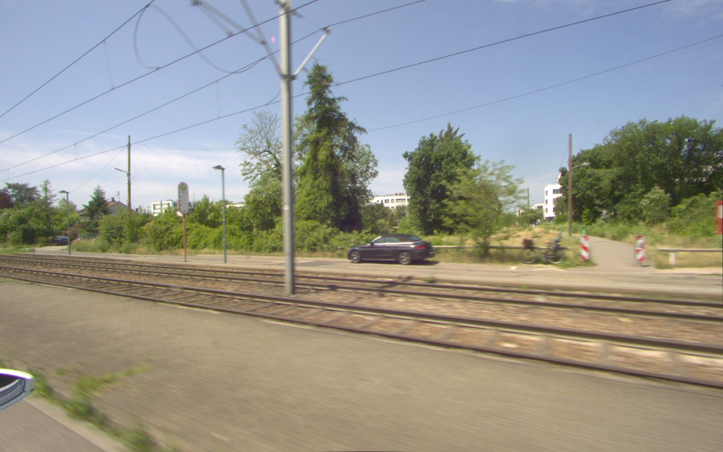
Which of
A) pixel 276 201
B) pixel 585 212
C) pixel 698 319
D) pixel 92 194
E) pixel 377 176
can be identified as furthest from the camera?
pixel 585 212

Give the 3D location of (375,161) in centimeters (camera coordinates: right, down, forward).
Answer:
(142, -723, 3915)

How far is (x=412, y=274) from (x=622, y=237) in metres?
23.7

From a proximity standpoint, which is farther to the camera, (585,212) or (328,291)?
(585,212)

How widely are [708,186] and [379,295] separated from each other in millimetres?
64433

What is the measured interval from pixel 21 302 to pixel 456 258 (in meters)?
16.1

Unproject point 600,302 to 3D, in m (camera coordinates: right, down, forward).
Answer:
(5.21, 1.46, 8.07)

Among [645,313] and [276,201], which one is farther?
[276,201]

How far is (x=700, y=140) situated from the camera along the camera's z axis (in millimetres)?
46037

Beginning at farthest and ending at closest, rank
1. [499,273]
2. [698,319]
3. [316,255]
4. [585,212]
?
[585,212], [316,255], [499,273], [698,319]

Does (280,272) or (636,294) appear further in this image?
(280,272)

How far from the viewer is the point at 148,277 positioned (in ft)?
45.8

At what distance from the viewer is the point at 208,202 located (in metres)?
62.8

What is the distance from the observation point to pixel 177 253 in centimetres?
3005

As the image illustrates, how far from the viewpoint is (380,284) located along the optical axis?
1109 centimetres

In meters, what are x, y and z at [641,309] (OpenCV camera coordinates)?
(5.66, 1.48, 7.51)

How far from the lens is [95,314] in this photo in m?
6.61

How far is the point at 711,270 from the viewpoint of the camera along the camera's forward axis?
1384 cm

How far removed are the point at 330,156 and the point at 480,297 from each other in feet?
87.2

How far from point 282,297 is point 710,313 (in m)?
8.53

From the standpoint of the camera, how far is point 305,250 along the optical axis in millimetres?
23777

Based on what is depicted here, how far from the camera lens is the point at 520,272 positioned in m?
13.8

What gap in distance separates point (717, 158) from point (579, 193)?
1202 inches
